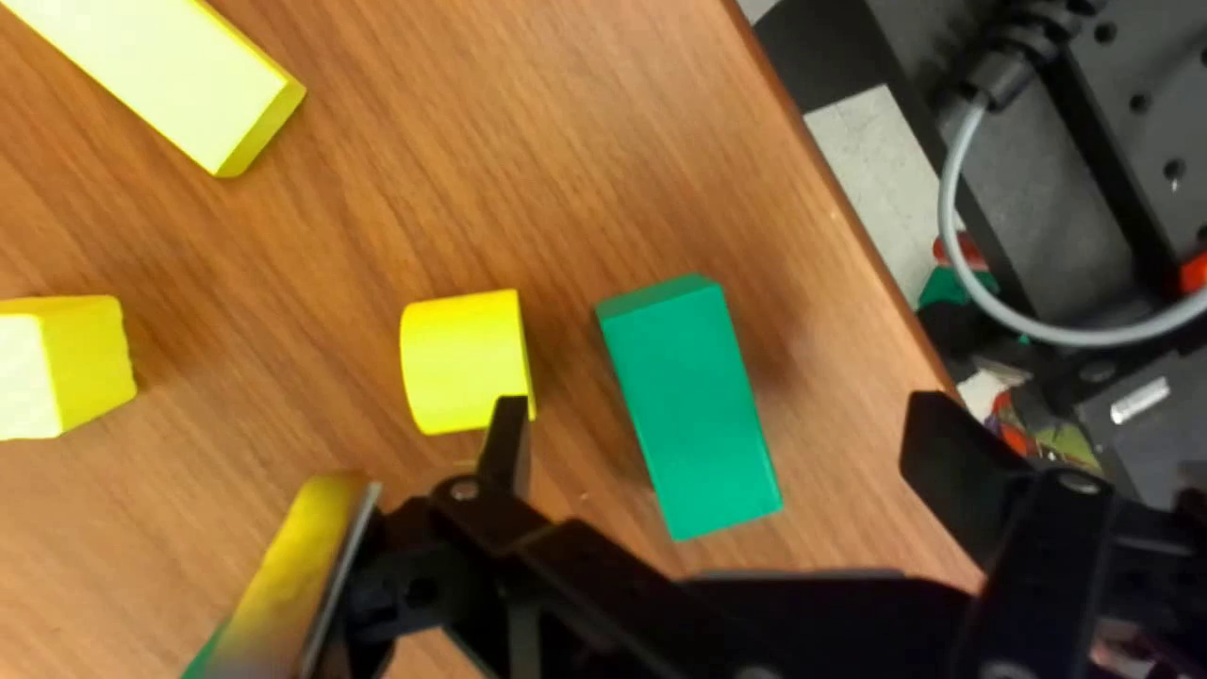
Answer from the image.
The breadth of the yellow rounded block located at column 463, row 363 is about 1.3 inches.
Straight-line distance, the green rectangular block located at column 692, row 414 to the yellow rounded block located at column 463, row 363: 2.4 inches.
